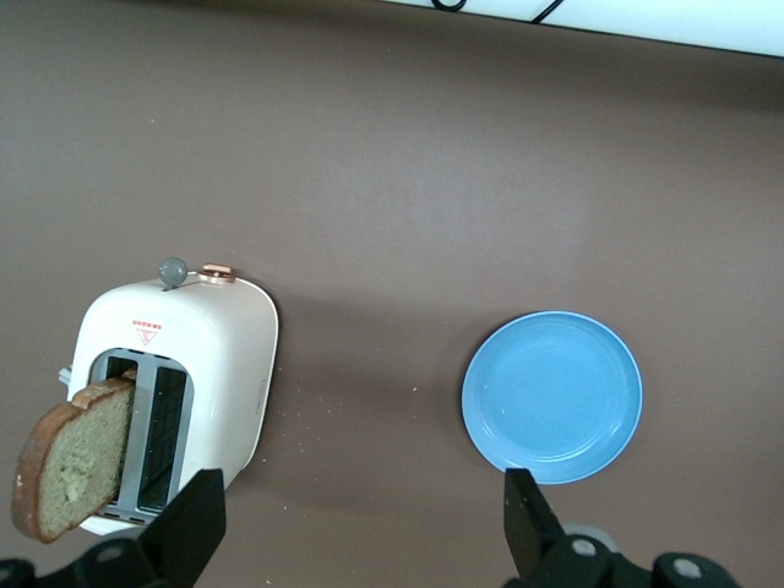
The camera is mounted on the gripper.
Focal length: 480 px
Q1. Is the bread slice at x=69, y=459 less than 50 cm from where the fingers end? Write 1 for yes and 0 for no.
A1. 1

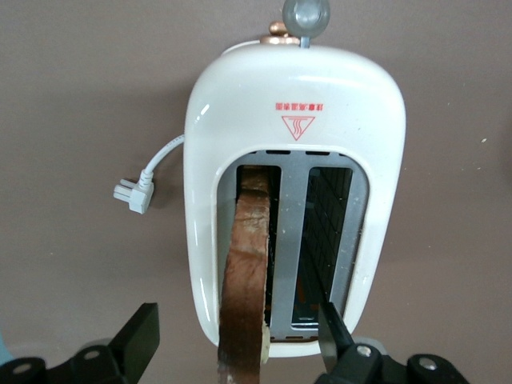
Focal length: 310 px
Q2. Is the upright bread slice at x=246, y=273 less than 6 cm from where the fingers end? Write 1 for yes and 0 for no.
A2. 1

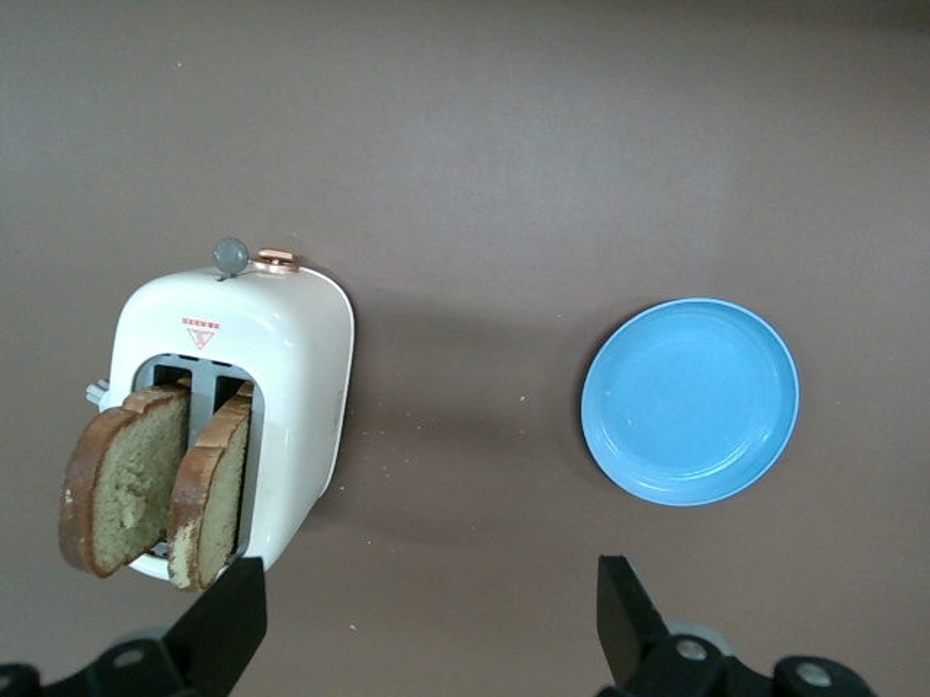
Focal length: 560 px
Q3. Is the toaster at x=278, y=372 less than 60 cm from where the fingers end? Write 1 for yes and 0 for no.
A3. 1

